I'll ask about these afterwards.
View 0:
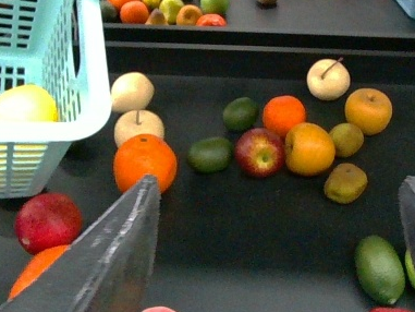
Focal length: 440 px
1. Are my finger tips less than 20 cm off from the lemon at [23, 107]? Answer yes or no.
No.
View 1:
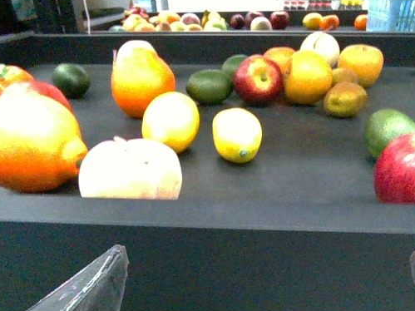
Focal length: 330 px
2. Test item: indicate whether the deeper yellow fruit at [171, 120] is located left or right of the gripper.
Left.
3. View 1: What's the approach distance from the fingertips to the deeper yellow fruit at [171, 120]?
28.5 cm.
